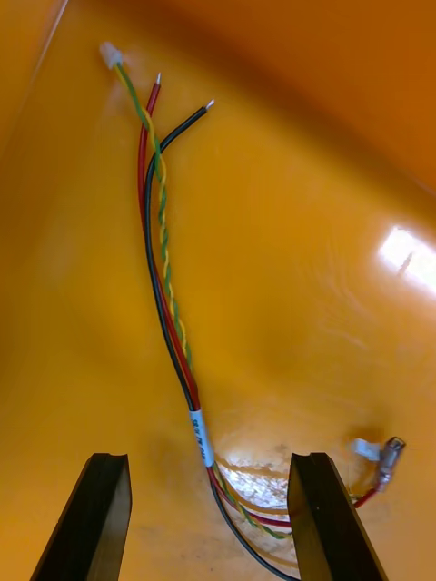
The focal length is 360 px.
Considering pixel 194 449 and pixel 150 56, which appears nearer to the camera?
pixel 150 56

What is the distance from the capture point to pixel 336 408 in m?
0.125

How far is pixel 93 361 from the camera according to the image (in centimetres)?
12.1

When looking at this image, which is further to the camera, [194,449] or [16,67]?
[194,449]

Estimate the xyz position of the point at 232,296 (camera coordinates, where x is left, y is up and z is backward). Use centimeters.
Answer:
(-0.7, -0.2, -11.5)

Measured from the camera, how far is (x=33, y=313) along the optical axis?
4.59 inches

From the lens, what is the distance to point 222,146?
0.338ft

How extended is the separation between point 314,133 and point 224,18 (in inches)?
1.47

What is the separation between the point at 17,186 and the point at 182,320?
6.4cm

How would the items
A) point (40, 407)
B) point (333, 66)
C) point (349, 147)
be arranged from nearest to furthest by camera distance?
1. point (333, 66)
2. point (349, 147)
3. point (40, 407)

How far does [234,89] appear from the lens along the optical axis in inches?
3.89

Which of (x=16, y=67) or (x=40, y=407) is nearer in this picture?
(x=16, y=67)

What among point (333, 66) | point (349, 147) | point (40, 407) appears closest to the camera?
point (333, 66)

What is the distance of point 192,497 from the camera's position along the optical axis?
5.33 inches

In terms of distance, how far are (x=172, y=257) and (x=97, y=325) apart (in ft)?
0.111

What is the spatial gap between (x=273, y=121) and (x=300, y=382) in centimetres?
8.4

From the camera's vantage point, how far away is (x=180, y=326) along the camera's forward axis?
0.384ft

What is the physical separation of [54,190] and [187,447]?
0.320 ft

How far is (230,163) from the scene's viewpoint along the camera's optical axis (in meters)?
0.104

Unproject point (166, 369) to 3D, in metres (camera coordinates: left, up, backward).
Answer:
(0.015, -0.027, -0.122)

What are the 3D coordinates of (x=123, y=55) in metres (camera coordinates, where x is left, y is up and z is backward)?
(0.024, 0.064, -0.097)

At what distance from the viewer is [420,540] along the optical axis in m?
0.141

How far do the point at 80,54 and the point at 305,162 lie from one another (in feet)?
0.228
